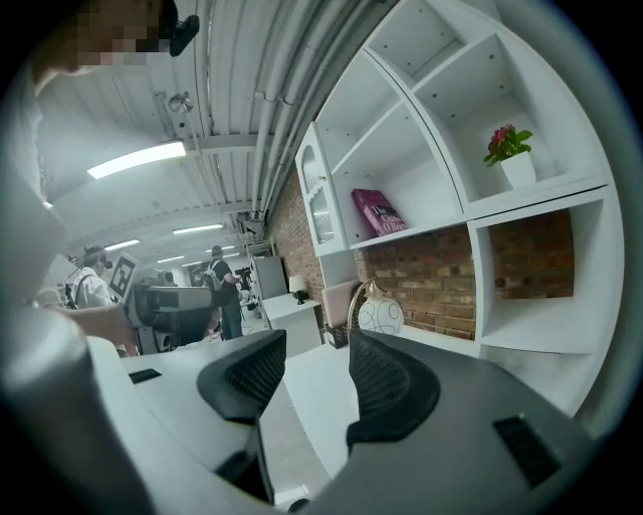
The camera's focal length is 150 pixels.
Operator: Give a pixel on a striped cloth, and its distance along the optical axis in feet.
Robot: I don't see a striped cloth.
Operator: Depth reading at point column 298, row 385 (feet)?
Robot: The distance from the camera to point column 298, row 385 comes out to 1.7 ft.
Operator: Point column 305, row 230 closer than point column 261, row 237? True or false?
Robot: True
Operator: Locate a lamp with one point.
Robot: column 381, row 313
